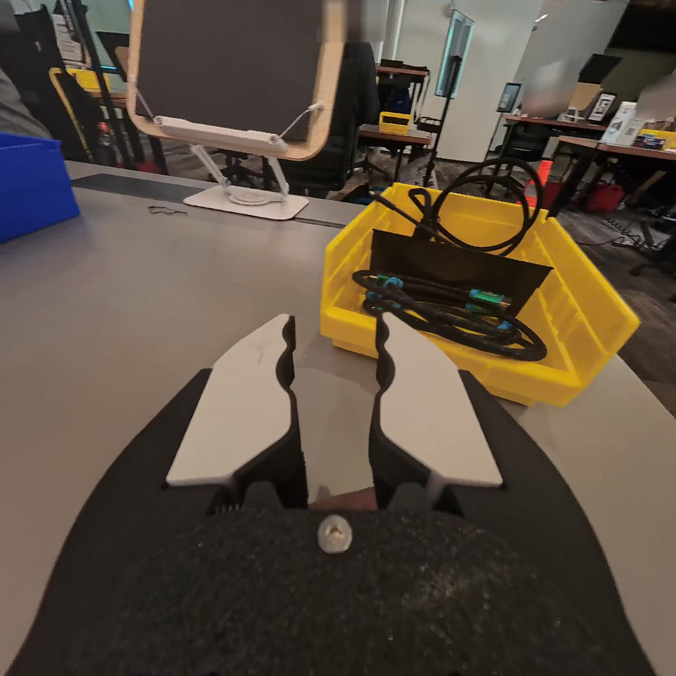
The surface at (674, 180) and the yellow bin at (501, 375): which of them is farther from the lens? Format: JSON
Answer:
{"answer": "surface at (674, 180)"}
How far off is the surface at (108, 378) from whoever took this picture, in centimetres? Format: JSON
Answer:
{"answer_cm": 23.1}
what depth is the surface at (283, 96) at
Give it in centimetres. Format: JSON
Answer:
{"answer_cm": 43.5}
